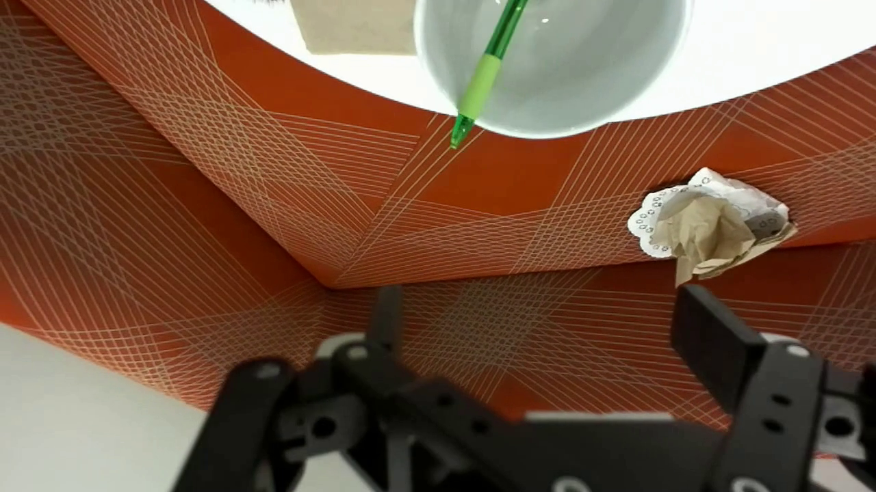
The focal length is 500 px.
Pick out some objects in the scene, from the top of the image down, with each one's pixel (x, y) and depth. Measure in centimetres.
white bowl: [569, 67]; 28.8 cm
white paper doily: [764, 214]; 83.1 cm
crumpled brown paper: [707, 236]; 83.4 cm

